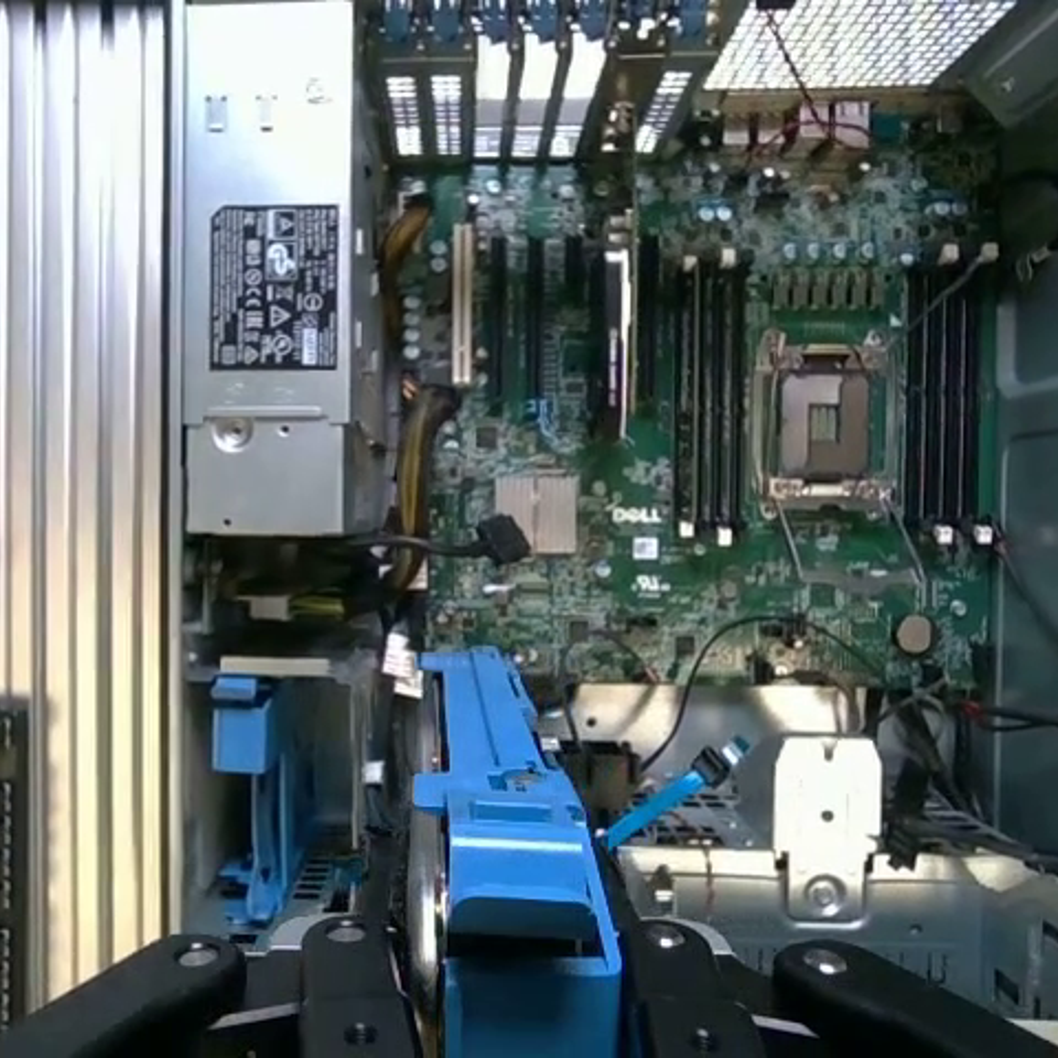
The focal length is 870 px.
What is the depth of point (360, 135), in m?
0.362
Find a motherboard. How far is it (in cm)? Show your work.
Position in the image: (715, 358)
Endpoints: (698, 153), (698, 651)
Size in pixels = 651 - 153 = 498 px
Real size ≈ 27.4 cm
Distance = focal length · real size / size in pixels = 870 · 27.4 / 498 = 47.9 cm
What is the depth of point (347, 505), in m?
0.356
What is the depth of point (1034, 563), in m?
0.434
